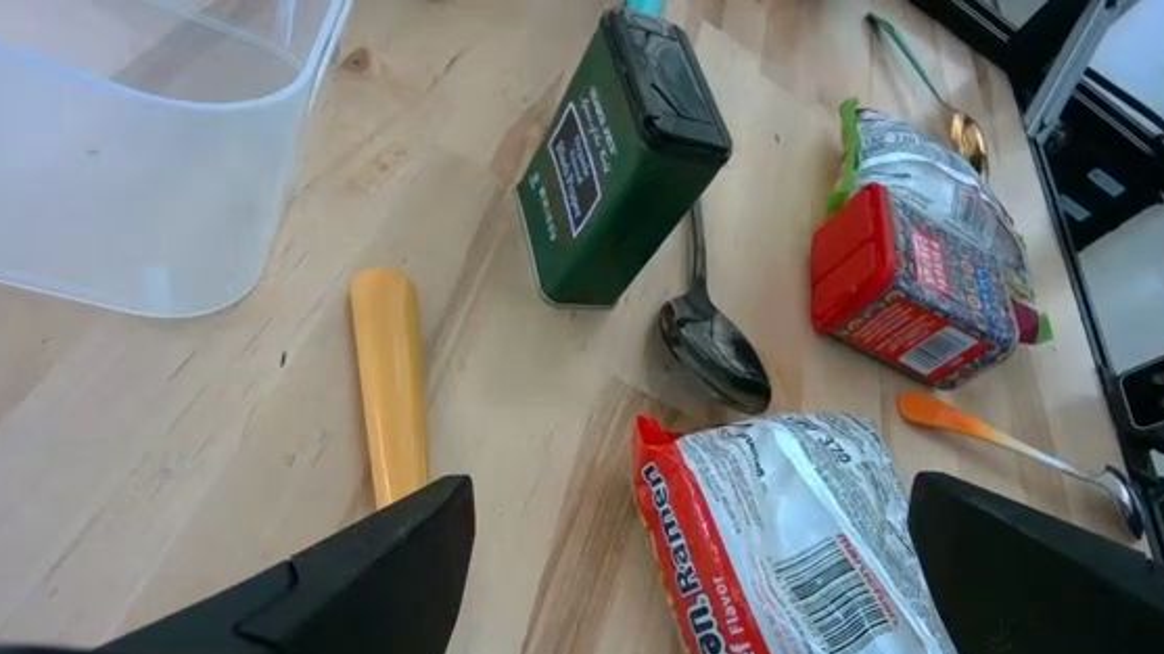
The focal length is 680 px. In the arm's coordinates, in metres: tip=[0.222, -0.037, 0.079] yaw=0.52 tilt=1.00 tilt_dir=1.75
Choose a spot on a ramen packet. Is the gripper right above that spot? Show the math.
Ramen packet: pixel (795, 575)
Going straight down, the gripper lands at: (501, 627)
Gap right in the picture ≈ 0.070 m
Gap up in the picture ≈ 0.013 m
Picture right, in the arm's axes = (cos(yaw), sin(yaw)) = (cos(0.52), sin(0.52)) = (0.868, 0.497)
Picture up, in the arm's axes = (-sin(yaw), cos(yaw)) = (-0.497, 0.868)
Move = gap right × picture right + gap up × picture up = 0.070 × (0.868, 0.497) + 0.013 × (-0.497, 0.868) = (0.054, 0.046) m
Target = tip + move = (0.222, -0.037) + (0.054, 0.046) = (0.276, 0.009) m
Distance to move = √(0.054² + 0.046²) = 0.071 m
Lined up (within 0.02 m)? 0.071 ≥ 0.02, so no
